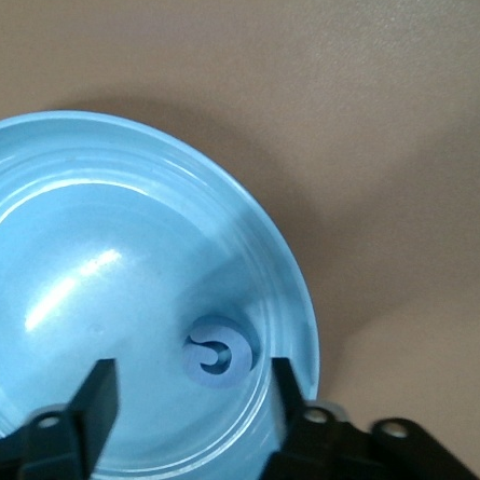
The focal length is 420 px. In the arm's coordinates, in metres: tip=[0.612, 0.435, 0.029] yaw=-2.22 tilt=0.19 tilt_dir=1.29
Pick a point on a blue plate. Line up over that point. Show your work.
Blue plate: pixel (64, 240)
Going straight down, the gripper lands at: (203, 352)
Gap right in the picture ≈ -0.064 m
Gap up in the picture ≈ 0.047 m
Picture right, in the arm's axes = (cos(yaw), sin(yaw)) = (cos(-2.22), sin(-2.22)) = (-0.605, -0.797)
Picture up, in the arm's axes = (-sin(yaw), cos(yaw)) = (0.797, -0.605)
Move = gap right × picture right + gap up × picture up = -0.064 × (-0.605, -0.797) + 0.047 × (0.797, -0.605) = (0.076, 0.023) m
Goal = tip + move = (0.612, 0.435) + (0.076, 0.023) = (0.688, 0.458) m
Length of the move = √(0.076² + 0.023²) = 0.079 m
Lined up to begin with (within 0.02 m)? 0.079 ≥ 0.02, so no
